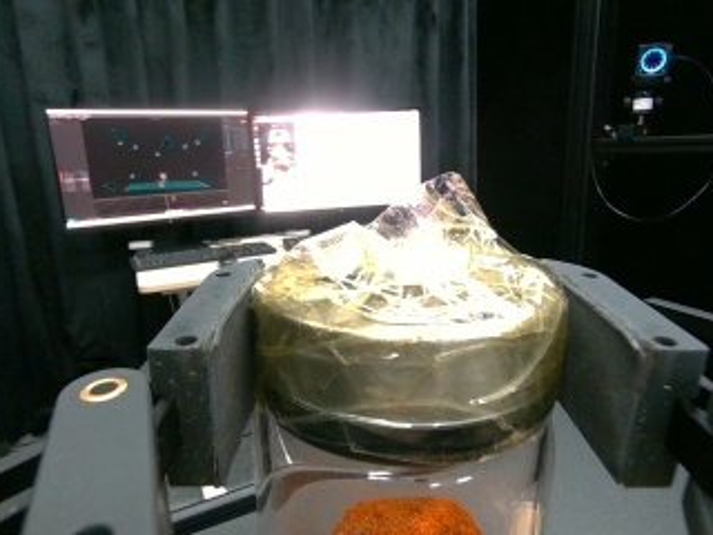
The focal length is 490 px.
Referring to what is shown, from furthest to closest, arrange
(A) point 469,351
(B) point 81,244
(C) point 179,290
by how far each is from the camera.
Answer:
(B) point 81,244
(C) point 179,290
(A) point 469,351

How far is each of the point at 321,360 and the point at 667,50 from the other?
1388 millimetres

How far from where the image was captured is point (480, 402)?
0.239 feet

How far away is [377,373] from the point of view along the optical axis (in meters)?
0.071

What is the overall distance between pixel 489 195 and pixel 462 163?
347 mm

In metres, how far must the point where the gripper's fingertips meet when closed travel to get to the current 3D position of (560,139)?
1.403

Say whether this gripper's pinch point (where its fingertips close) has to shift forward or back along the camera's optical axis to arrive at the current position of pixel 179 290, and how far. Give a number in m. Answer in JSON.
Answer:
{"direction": "forward", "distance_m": 1.185}

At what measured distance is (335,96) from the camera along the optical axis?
5.906 feet

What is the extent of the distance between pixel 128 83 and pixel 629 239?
1594 millimetres

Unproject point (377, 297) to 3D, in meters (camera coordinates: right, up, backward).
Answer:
(0.003, -0.005, -0.079)

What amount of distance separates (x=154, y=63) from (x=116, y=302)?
81.7cm

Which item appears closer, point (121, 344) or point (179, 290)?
point (179, 290)

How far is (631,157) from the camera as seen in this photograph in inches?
47.62

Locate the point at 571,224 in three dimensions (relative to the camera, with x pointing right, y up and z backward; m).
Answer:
(0.581, 0.118, -1.312)

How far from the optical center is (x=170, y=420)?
0.230 feet

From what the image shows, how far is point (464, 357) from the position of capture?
0.071 metres

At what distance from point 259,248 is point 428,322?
144.8cm

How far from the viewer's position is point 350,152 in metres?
1.698

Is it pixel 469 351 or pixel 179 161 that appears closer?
pixel 469 351

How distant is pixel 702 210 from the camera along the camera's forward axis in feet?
3.538

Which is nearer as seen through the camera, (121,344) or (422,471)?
(422,471)

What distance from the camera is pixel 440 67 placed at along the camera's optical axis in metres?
1.852

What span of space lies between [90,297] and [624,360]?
1827 millimetres

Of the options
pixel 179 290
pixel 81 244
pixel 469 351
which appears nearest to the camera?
pixel 469 351

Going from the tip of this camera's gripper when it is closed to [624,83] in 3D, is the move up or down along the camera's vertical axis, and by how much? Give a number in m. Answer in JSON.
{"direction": "up", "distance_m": 0.470}

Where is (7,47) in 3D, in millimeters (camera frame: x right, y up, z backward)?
(-1064, 670, -1456)

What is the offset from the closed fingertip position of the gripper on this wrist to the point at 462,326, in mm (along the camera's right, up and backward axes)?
(7, -1, 41)
